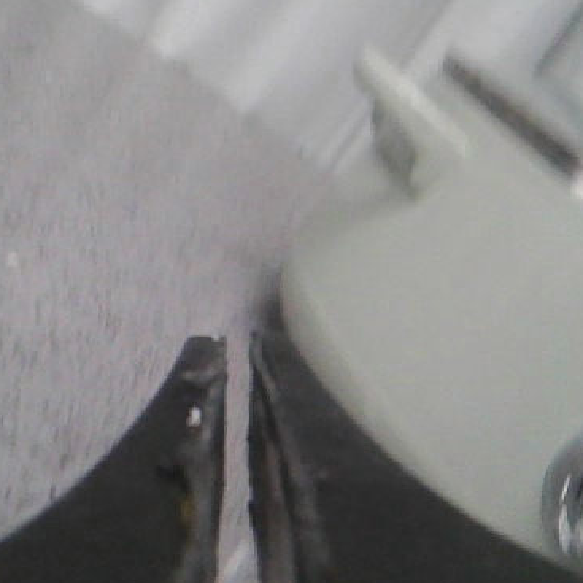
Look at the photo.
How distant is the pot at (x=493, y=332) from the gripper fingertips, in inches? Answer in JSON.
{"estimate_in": 6.6}
